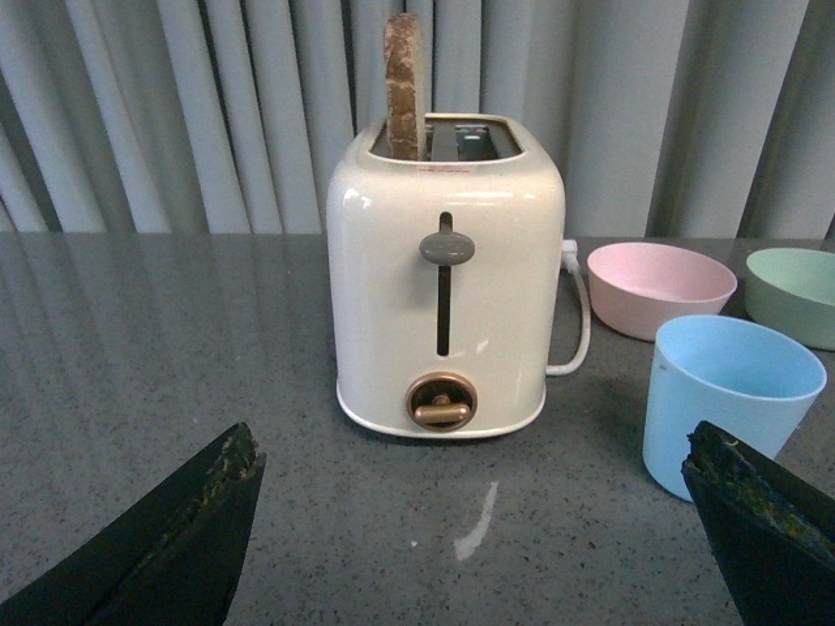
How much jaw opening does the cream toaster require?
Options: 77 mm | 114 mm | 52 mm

114 mm

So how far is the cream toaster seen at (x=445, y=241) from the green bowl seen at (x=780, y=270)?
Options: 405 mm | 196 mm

405 mm

